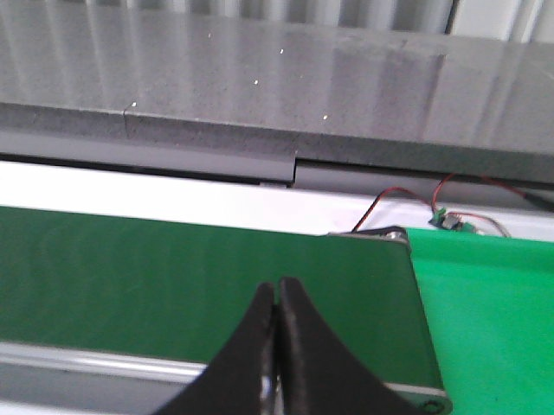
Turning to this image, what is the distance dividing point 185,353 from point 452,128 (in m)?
0.448

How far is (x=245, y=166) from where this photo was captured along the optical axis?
59.2 cm

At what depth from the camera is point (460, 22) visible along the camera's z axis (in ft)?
3.335

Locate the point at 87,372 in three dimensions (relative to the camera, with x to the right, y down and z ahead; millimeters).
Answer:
(-128, 120, 295)

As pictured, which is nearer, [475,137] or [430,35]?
[475,137]

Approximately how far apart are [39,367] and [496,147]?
1.712ft

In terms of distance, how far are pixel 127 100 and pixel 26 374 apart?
38.0 centimetres

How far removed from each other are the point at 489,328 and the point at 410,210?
0.193 m

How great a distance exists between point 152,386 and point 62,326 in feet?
0.254

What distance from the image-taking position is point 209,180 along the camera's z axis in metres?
0.608

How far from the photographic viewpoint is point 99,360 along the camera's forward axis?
291 millimetres

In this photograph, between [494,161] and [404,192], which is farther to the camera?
[404,192]

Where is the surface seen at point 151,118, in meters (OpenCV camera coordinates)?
(-0.158, -0.102, 0.547)

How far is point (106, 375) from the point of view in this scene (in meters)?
0.296

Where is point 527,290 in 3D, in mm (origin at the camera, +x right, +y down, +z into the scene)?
(263, 97, 447)

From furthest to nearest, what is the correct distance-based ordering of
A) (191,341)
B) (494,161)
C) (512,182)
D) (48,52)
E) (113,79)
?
(48,52) → (113,79) → (512,182) → (494,161) → (191,341)

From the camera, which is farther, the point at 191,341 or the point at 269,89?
the point at 269,89

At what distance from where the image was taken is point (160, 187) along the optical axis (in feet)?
1.907

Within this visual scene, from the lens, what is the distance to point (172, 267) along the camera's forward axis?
36.0 cm

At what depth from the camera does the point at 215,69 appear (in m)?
0.721

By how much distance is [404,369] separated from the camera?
0.290m

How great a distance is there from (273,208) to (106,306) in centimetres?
27.0

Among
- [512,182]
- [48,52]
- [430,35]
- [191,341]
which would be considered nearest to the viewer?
[191,341]
